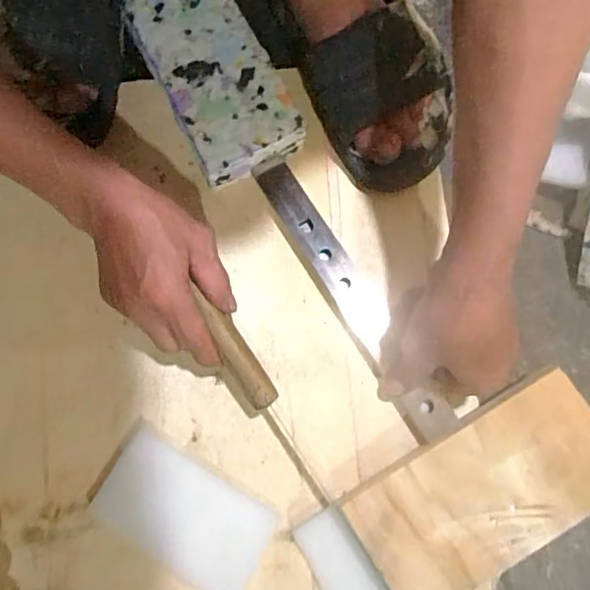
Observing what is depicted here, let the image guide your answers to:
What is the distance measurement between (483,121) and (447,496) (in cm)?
25.9

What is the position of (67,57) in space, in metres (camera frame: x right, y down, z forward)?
(-0.197, -0.205, 0.435)

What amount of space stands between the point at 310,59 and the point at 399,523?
37.0 centimetres

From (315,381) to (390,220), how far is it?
0.152 m

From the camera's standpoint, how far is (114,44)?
18.18 inches

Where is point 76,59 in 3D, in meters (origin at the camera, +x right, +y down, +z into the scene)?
(-0.190, -0.205, 0.438)

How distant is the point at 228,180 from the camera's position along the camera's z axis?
0.451 meters

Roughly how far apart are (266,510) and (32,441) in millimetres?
193

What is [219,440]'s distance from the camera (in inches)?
16.59

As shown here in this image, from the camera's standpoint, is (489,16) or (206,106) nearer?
(489,16)

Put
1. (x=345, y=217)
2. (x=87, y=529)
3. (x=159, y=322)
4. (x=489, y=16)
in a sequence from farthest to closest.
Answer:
(x=345, y=217) > (x=87, y=529) > (x=159, y=322) > (x=489, y=16)

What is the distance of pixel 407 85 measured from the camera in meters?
0.437

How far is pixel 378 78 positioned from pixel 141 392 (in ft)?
1.052

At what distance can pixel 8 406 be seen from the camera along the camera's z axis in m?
0.424

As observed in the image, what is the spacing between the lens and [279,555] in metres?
0.407

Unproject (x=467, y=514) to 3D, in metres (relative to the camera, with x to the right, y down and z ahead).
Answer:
(0.120, 0.154, 0.394)

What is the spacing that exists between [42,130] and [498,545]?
41.3cm

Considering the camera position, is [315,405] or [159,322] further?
[315,405]

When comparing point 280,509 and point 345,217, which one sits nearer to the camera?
point 280,509

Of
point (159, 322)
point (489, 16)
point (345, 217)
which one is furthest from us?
point (345, 217)

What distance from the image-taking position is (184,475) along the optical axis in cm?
41.4

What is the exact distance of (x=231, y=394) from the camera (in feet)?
1.407

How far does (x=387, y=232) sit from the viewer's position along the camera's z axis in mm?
460
